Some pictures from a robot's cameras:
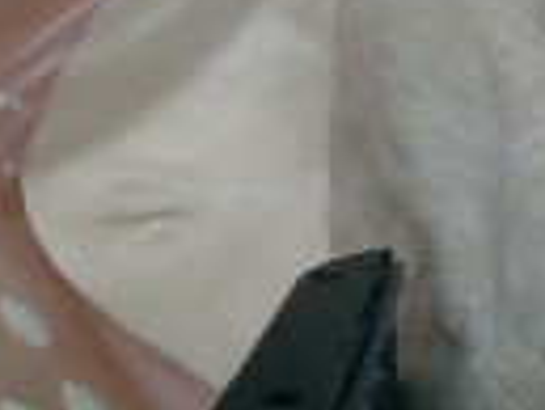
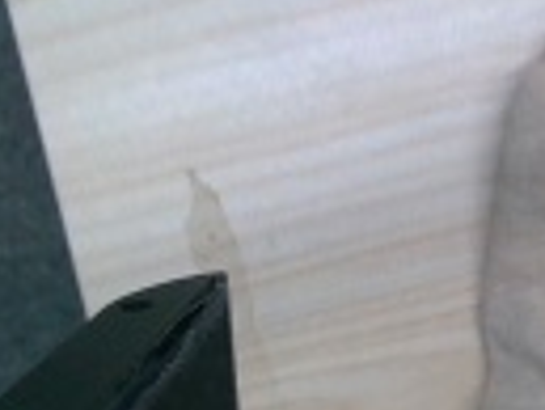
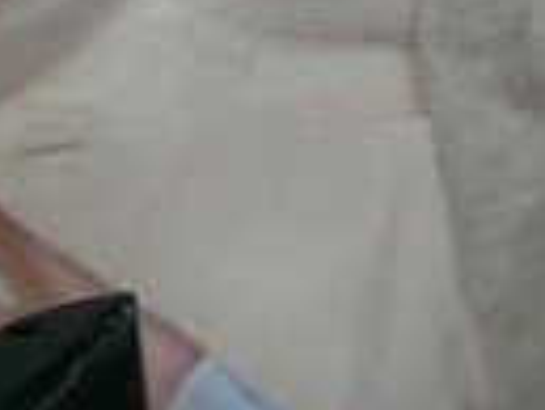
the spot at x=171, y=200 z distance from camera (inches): 7.5
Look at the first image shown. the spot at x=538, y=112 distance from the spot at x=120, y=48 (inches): 2.9
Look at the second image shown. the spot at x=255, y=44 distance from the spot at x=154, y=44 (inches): 0.9
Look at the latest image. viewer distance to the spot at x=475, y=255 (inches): 6.6
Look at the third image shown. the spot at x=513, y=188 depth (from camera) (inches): 6.6
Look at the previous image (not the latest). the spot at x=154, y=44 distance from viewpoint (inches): 8.9
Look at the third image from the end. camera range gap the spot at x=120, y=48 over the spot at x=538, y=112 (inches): 2.0
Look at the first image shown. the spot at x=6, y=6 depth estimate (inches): 6.1
